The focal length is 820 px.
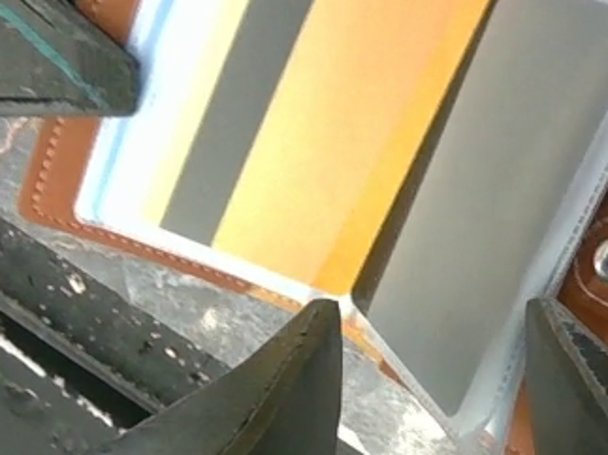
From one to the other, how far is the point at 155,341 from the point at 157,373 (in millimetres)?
11

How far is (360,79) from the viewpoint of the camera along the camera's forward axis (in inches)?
6.94

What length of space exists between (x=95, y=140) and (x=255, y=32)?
46mm

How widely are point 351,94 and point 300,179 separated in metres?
0.024

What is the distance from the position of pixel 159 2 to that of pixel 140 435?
117 mm

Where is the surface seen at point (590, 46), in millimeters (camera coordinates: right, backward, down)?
(48, -132, -31)

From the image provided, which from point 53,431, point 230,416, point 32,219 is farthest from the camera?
point 53,431

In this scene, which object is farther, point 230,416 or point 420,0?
point 420,0

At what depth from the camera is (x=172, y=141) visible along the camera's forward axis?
191 millimetres

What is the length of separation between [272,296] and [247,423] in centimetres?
12.1

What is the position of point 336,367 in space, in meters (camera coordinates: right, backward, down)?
(0.005, -0.130, 0.022)

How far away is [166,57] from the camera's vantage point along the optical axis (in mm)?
185

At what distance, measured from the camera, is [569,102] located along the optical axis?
0.133 metres

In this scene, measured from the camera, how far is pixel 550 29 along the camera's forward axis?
0.143 meters

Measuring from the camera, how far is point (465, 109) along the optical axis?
16.6 centimetres

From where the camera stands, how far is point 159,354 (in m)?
0.262

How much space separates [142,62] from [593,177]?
10.6 centimetres

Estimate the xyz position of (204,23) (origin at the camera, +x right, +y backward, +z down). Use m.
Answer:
(-0.021, -0.182, -0.044)

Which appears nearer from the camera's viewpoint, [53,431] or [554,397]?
[554,397]

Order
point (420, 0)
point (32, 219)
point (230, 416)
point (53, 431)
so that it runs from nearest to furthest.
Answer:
1. point (230, 416)
2. point (420, 0)
3. point (32, 219)
4. point (53, 431)

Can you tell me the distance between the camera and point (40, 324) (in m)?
0.284

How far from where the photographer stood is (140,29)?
0.606 ft
